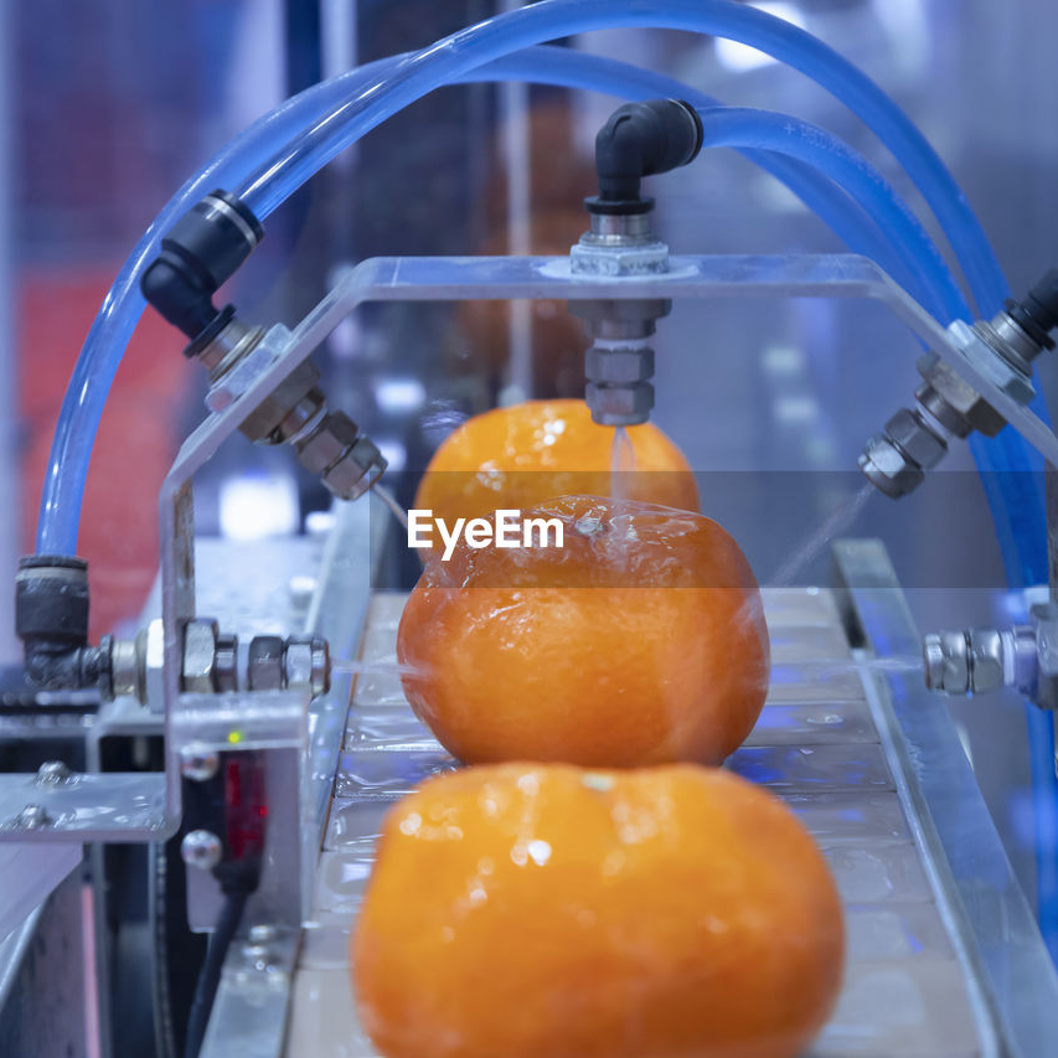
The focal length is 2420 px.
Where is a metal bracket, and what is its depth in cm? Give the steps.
Position in the image: (464, 287)
Opposite edges: (159, 515), (870, 261)
Size in pixels = sqrt((870 - 159)^2 + (515 - 261)^2) = 755 px
True size: about 14.5 cm
Distance = focal length * true size / size in pixels = 2420 * 14.5 / 755 = 46.5 cm
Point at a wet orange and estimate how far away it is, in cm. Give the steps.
Position in the image: (589, 643)
Opposite edges: (398, 657), (767, 629)
Size in pixels = sqrt((767 - 398)^2 + (657 - 629)^2) = 370 px
True size: about 7.4 cm
Distance = focal length * true size / size in pixels = 2420 * 7.4 / 370 = 48.4 cm
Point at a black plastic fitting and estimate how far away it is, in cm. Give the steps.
Position in the image: (200, 266)
Opposite edges: (184, 355), (231, 196)
Size in pixels = sqrt((231 - 184)^2 + (355 - 196)^2) = 166 px
True size: about 3.2 cm
Distance = focal length * true size / size in pixels = 2420 * 3.2 / 166 = 46.7 cm
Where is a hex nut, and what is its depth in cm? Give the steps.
Position in the image: (1051, 655)
Opposite edges: (1046, 603), (1056, 707)
Size in pixels = sqrt((1056 - 1046)^2 + (707 - 603)^2) = 104 px
True size: about 2.1 cm
Distance = focal length * true size / size in pixels = 2420 * 2.1 / 104 = 48.9 cm
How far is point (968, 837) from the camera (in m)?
0.500
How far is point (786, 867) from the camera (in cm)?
41.8
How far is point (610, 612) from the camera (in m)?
0.479
